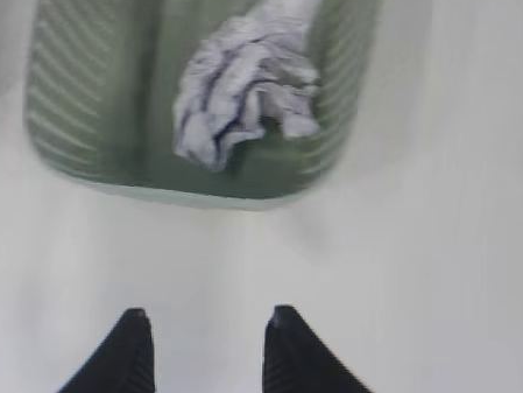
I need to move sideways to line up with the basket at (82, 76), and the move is 6.2 centimetres to the left.
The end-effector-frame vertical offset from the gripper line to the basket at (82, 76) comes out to 0.9 centimetres up.
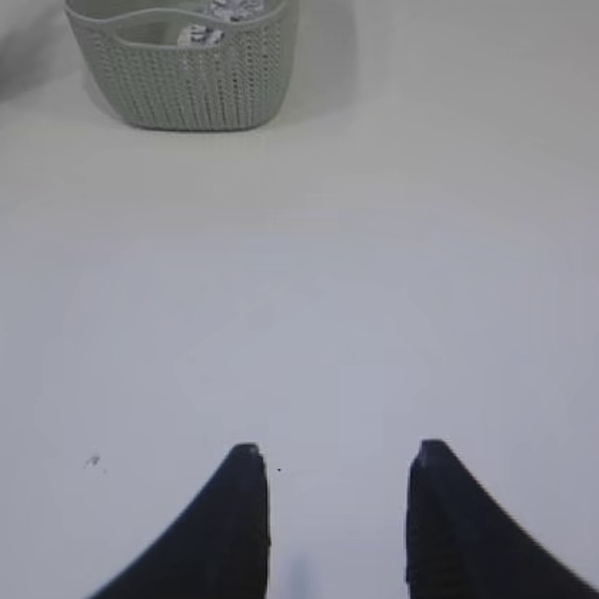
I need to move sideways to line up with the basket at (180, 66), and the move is 9.3 centimetres to the left.
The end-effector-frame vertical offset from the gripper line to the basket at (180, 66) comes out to 3.1 centimetres up.
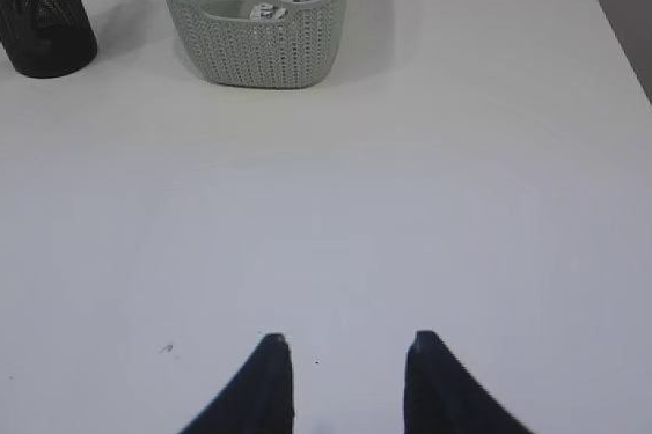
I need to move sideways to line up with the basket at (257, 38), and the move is 6.5 centimetres to the left.
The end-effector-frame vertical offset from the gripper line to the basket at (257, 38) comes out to 2.2 centimetres up.
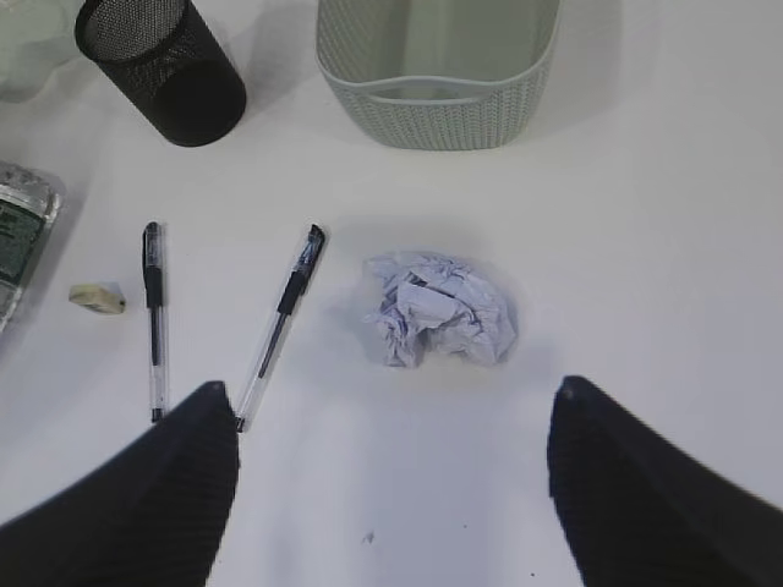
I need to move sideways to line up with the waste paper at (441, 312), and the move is 3.5 centimetres to the right.
